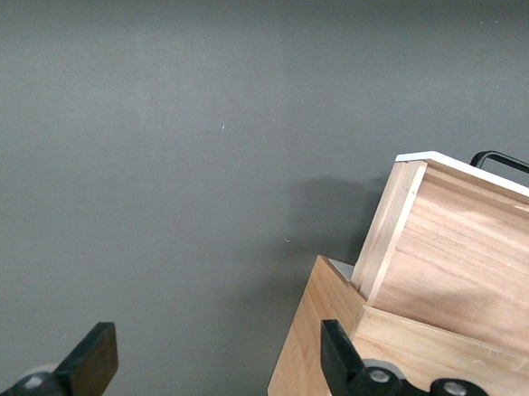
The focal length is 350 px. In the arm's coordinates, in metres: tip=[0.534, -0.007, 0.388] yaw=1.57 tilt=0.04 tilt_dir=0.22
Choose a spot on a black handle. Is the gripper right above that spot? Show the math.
Black handle: at (507, 160)
Spot straight below the gripper: (233, 218)
Gap right in the picture ≈ 0.326 m
Gap up in the picture ≈ 0.083 m
Picture right, in the arm's axes = (cos(yaw), sin(yaw)) = (cos(1.57), sin(1.57)) = (0.001, 1.000)
Picture up, in the arm's axes = (-sin(yaw), cos(yaw)) = (-1.000, 0.001)
Move = gap right · picture right + gap up · picture up = 0.326 · (0.001, 1.000) + 0.083 · (-1.000, 0.001) = (-0.083, 0.326) m
New position = tip + move = (0.534, -0.007) + (-0.083, 0.326) = (0.451, 0.319) m
Length of the move = √((-0.083)² + 0.326²) = 0.336 m
Lined up (within 0.02 m)? 0.336 ≥ 0.02, so no
